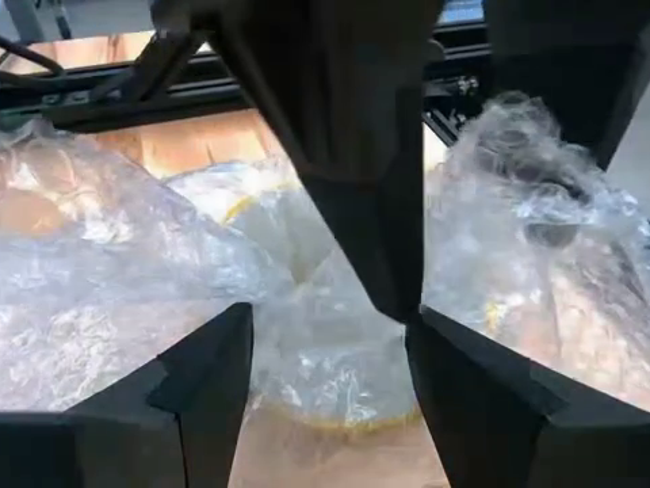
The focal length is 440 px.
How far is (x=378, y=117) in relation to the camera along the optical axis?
0.272ft

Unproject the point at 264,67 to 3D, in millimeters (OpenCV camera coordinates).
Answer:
(-12, -34, 84)

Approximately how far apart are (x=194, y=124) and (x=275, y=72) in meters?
0.316

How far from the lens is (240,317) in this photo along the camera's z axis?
0.308 feet

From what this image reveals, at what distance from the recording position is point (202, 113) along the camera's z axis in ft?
1.249

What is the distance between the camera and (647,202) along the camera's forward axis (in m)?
1.563

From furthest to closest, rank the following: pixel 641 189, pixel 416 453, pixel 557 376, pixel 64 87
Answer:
pixel 641 189 > pixel 64 87 > pixel 416 453 > pixel 557 376

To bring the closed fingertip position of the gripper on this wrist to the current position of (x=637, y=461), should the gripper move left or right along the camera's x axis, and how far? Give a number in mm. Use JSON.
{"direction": "right", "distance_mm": 29}

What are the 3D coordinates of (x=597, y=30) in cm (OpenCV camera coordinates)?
(7.2, -5.7, 12.2)

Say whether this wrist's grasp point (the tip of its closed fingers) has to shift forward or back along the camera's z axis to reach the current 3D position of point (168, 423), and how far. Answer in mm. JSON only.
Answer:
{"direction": "back", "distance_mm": 57}

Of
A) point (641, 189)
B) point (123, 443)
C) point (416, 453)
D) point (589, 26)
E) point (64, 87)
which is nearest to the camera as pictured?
point (123, 443)

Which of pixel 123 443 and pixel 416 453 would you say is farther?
pixel 416 453

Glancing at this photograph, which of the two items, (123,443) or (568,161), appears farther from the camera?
(568,161)

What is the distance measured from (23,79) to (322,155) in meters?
0.377

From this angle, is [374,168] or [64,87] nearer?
[374,168]

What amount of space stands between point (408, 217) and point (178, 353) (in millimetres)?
54

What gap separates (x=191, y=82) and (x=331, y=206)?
0.339 metres

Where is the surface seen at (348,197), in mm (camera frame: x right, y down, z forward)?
(5, -10, 93)

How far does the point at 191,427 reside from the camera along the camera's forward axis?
59 mm

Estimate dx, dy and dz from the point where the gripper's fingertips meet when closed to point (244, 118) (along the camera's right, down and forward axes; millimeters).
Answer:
(-74, -130, 273)

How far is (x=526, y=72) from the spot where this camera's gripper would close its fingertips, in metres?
0.095

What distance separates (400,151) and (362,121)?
0.40 inches

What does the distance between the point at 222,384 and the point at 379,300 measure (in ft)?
0.146

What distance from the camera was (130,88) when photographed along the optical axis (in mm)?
340

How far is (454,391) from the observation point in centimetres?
8.3

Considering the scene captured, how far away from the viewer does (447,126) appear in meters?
0.401

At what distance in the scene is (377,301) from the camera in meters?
0.105
